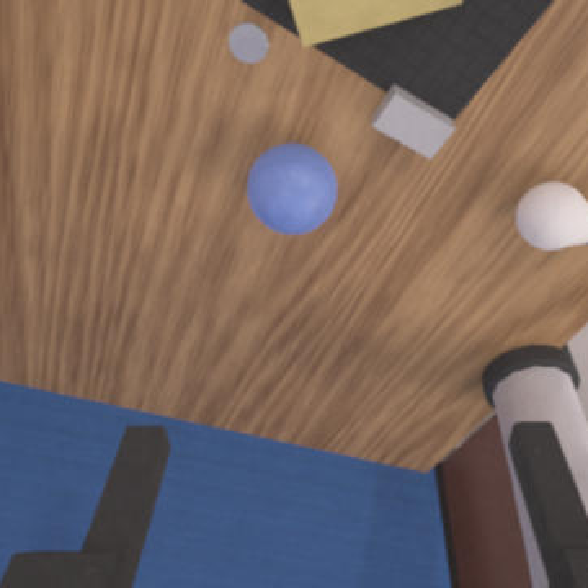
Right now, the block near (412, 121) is 266 millimeters from the gripper tips.
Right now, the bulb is 293 millimeters from the gripper tips.
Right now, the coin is 274 millimeters from the gripper tips.
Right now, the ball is 231 millimeters from the gripper tips.
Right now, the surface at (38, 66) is 326 millimeters from the gripper tips.
